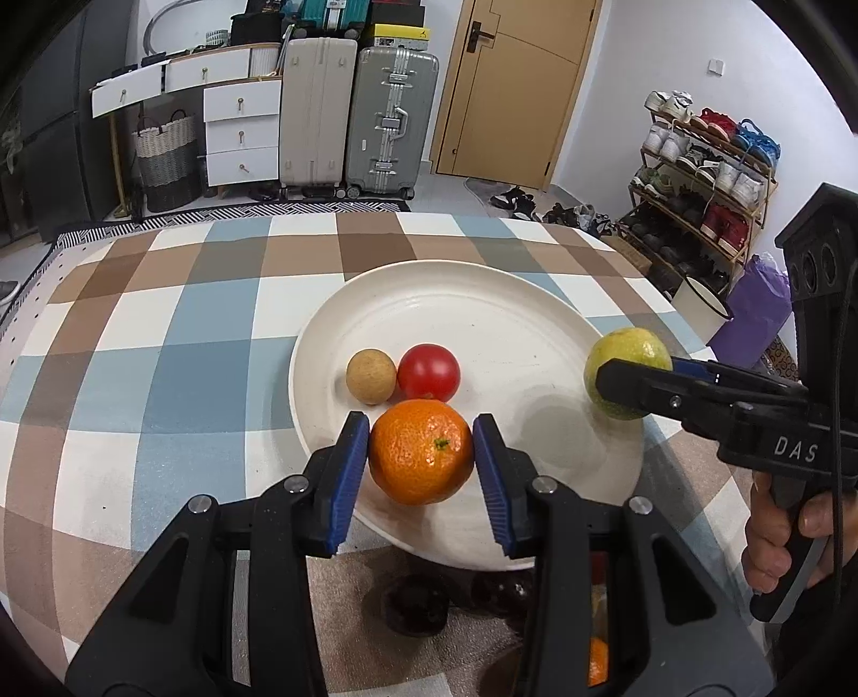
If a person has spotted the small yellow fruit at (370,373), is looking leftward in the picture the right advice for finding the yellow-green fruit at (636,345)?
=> No
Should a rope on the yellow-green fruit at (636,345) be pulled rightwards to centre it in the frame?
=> No
